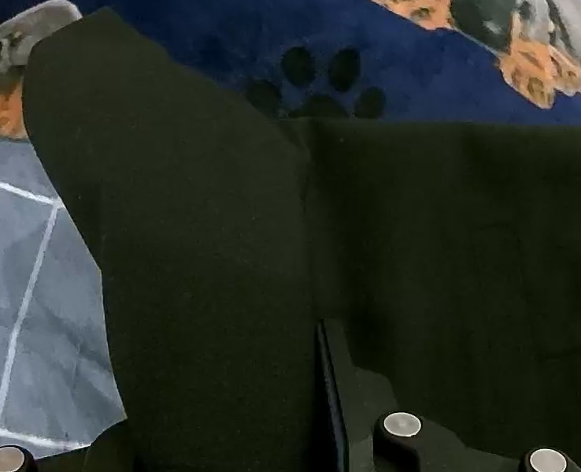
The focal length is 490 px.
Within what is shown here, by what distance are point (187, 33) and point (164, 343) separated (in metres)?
0.193

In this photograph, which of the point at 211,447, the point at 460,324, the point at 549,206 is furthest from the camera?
the point at 549,206

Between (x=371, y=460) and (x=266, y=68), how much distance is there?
0.217 metres

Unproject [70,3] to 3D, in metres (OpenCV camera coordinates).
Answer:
(-0.122, -0.128, 0.228)

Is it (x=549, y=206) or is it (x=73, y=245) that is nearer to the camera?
(x=549, y=206)

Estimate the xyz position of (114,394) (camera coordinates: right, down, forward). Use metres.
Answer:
(-0.077, 0.071, 0.198)

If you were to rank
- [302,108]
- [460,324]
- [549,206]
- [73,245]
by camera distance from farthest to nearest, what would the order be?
[302,108]
[73,245]
[549,206]
[460,324]

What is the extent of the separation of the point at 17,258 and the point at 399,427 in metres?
0.209

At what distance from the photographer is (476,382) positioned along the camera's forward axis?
0.467 feet

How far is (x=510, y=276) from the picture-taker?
0.520 ft

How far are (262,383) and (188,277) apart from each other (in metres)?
0.027

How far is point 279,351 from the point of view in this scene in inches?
3.99

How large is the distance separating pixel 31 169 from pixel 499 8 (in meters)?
0.315

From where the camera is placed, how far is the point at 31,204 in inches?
9.35

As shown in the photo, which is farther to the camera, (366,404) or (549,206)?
(549,206)

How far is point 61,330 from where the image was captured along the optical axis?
20.6 centimetres

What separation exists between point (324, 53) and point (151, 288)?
0.195 meters

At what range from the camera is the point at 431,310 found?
14.9cm

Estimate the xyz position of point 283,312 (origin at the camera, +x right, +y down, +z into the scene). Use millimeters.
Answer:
(-1, 17, 107)

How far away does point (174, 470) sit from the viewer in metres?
0.082

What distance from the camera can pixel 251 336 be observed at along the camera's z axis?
3.96 inches

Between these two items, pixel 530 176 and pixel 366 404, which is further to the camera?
pixel 530 176

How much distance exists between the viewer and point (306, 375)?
3.99 inches
